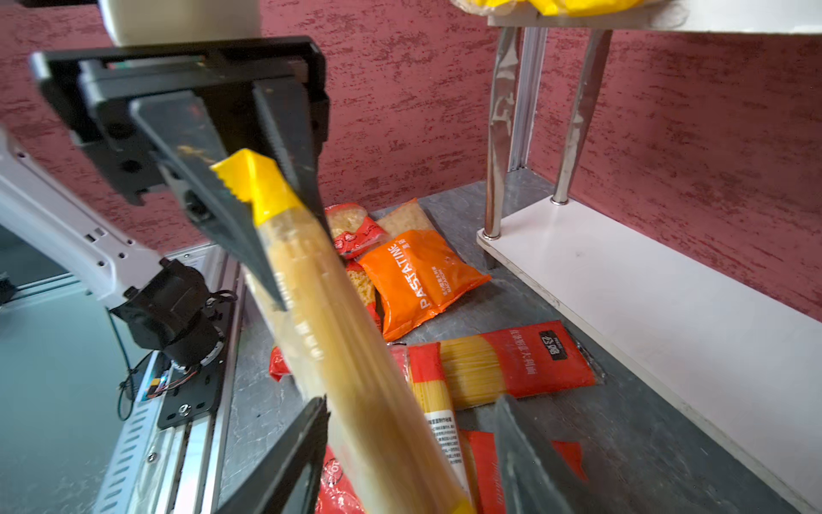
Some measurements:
Could you work out how far sideways the hand must move to line up with the orange macaroni bag located at (421,277)?
Answer:
Right 2.7 cm
how far is the orange macaroni bag located at (421,277) in front of gripper along the direction its pointing
Answer:
31.9 cm
